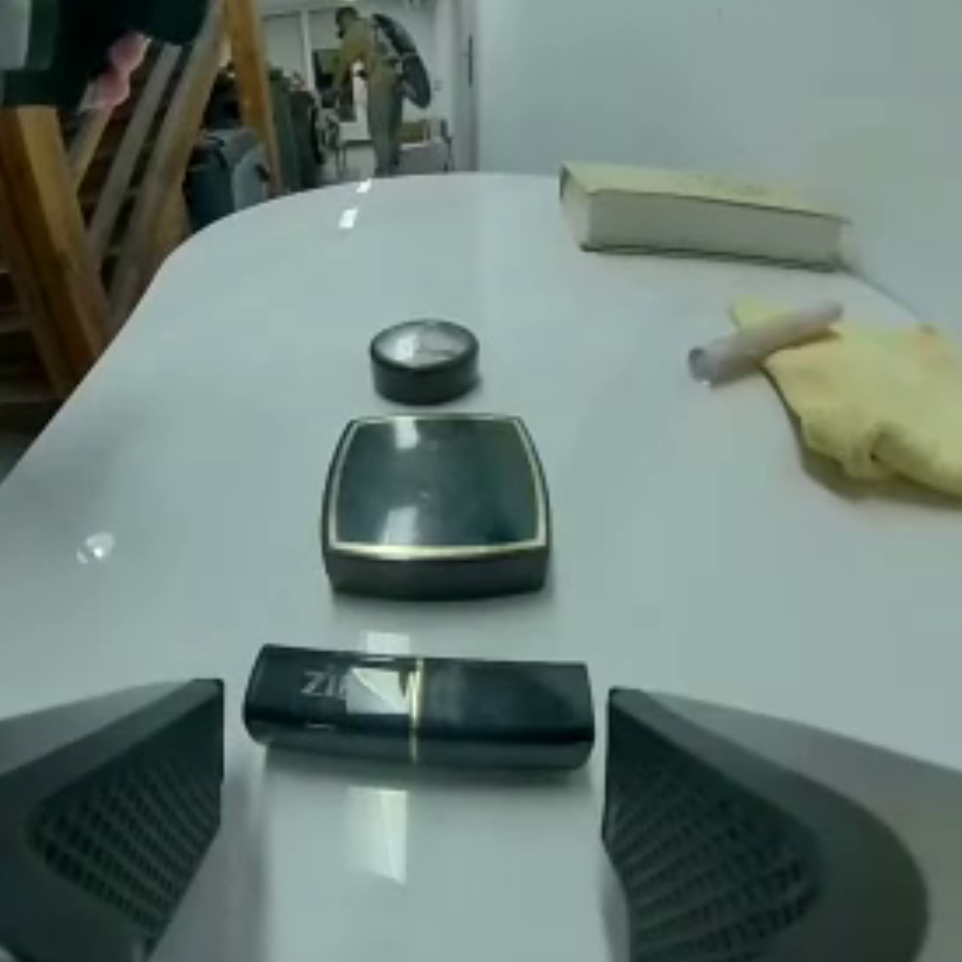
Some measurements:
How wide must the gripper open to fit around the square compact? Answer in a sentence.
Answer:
It measures about 2.6 in.
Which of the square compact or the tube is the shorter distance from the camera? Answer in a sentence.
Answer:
I'd say the tube.
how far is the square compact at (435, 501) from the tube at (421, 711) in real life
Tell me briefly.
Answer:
About 2.5 in apart.
